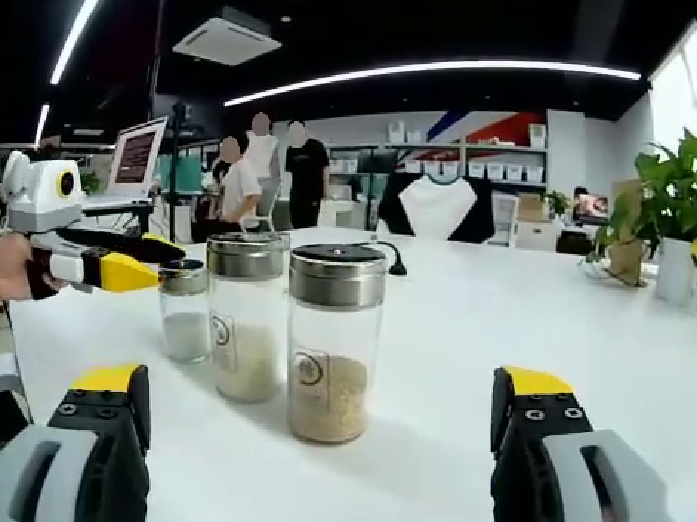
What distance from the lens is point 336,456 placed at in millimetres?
166

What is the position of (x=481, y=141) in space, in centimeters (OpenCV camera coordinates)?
(217.6, -185.5, 443.3)

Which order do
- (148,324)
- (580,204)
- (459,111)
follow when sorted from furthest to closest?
(459,111)
(580,204)
(148,324)

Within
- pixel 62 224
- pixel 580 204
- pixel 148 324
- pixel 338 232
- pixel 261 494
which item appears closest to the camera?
pixel 261 494

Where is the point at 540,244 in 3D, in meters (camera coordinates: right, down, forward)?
(1.742, -0.103, 2.442)

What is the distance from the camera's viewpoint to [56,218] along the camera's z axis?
190mm

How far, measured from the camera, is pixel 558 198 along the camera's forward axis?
2.501 meters

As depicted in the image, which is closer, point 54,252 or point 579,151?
point 54,252

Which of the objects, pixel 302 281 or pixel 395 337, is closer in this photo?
pixel 302 281

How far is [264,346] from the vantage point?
20.4cm

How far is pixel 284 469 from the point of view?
151 mm

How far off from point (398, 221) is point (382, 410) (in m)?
1.075

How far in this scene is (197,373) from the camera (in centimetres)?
23.4

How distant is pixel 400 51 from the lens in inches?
125.30

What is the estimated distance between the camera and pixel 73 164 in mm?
196

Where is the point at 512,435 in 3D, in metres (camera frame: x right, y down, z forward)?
(0.047, 0.051, 0.070)

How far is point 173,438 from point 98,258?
0.140m

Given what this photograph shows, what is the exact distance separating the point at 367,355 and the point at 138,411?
11.8cm

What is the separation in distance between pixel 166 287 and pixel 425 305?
34.5 cm

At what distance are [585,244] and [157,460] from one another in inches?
133.29

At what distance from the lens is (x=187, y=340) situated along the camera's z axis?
0.240 meters

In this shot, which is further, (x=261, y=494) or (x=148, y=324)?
(x=148, y=324)

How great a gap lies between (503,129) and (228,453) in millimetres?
5267
